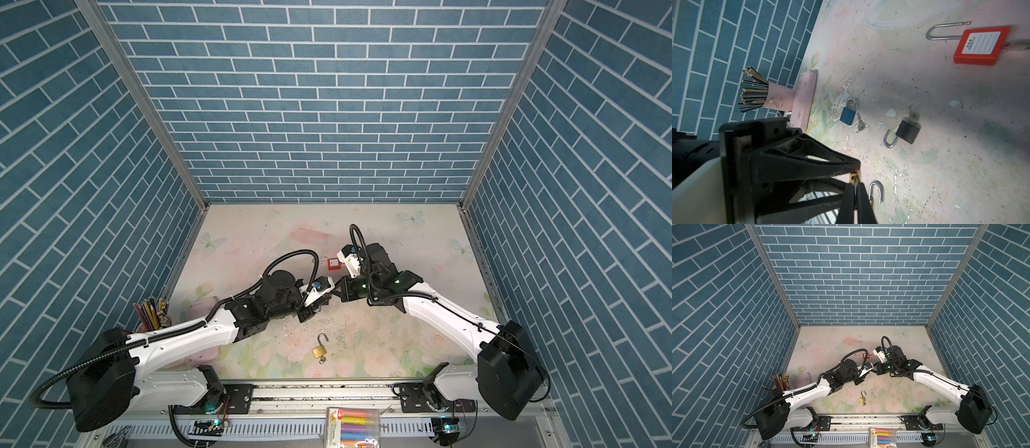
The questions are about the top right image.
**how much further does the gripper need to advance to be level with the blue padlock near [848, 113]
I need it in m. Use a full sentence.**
For the fingertips to be even with the blue padlock near [848, 113], the arm must advance 0.223 metres.

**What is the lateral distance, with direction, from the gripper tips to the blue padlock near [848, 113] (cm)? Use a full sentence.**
For the fingers to line up with the blue padlock near [848, 113], the hand should shift 1.2 centimetres left.

